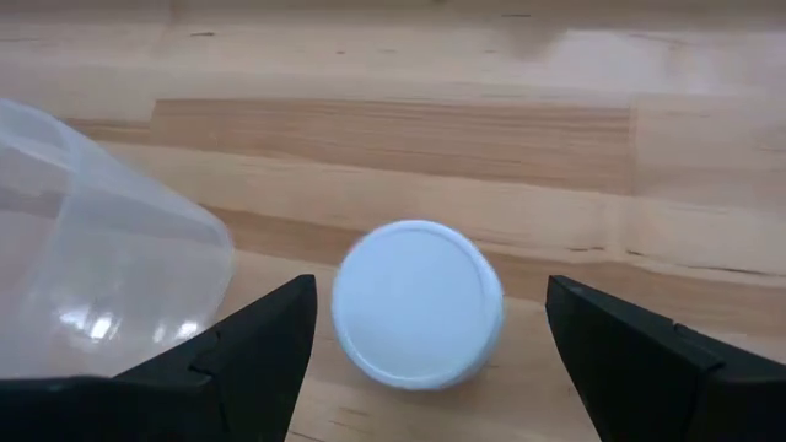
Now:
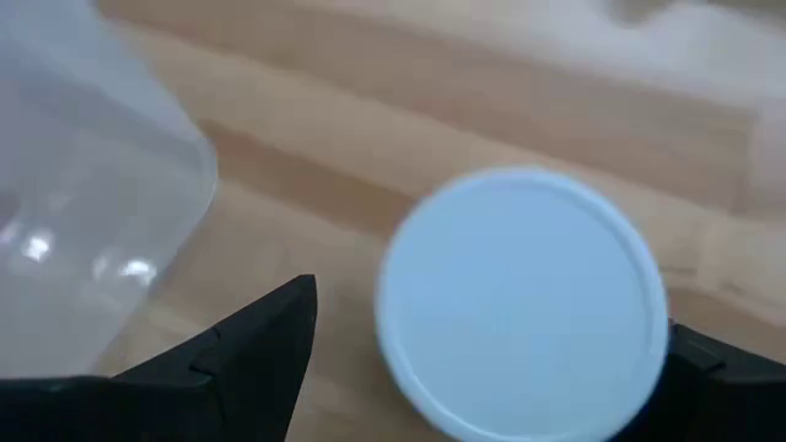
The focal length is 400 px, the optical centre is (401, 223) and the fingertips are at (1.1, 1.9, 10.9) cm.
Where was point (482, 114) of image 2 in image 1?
[423, 157]
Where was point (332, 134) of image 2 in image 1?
[312, 197]
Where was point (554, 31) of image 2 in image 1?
[468, 77]
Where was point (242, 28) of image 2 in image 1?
[228, 130]
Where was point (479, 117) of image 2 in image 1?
[421, 160]
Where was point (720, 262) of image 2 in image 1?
[625, 235]
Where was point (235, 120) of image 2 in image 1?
[238, 202]
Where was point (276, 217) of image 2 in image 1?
[283, 269]
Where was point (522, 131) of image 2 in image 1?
[456, 164]
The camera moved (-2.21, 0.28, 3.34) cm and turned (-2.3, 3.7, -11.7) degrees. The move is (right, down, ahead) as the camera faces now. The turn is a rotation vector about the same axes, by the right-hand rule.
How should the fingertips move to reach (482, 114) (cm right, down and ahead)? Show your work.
In image 1: (423, 157)
Lens distortion: small
With the camera's turn undone = (423, 157) rotated by (2.3, -3.7, 11.7) degrees = (412, 144)
Parallax in x = 412 - 482 = -70 px
Pixels from centre = 412 - 401 = 11 px
Depth = (focal length · move right - pixels from centre · move ahead) / parallax = (400 · (-2.21) - 11 · 3.34) / (-70) = (-884 - 36.74) / (-70) = -920.74 / (-70) = 13.2 cm
Right of the camera = (x - centre x) · depth / focal length = (482 - 401) · 13.2 / 400 = 2.7 cm
Down from the camera = (y - centre y) · depth / focal length = (114 - 223) · 13.2 / 400 = -3.6 cm
From the fingertips = (right, down, depth) - fingertips = (2.7, -3.6, 13.2) - (1.1, 1.9, 10.9) = (1.6, -5.5, 2.3) cm
Between the fingers? no
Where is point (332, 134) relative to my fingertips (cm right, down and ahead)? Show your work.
In image 1: (312, 197)
Lens distortion: small
With the camera's turn undone = (312, 197) rotated by (2.3, -3.7, 11.7) degrees = (293, 160)
Parallax in x = 293 - 332 = -39 px
Pixels from centre = 293 - 401 = -108 px
Depth = (focal length · move right - pixels from centre · move ahead) / parallax = (400 · (-2.21) - (-108) · 3.34) / (-39) = (-884 - (-360.72)) / (-39) = -523.28 / (-39) = 13.4 cm
Right of the camera = (x - centre x) · depth / focal length = (332 - 401) · 13.4 / 400 = -2.3 cm
Down from the camera = (y - centre y) · depth / focal length = (134 - 223) · 13.4 / 400 = -3.0 cm
From the fingertips = (right, down, depth) - fingertips = (-2.3, -3.0, 13.4) - (1.1, 1.9, 10.9) = (-3.4, -4.9, 2.5) cm
Between the fingers? no
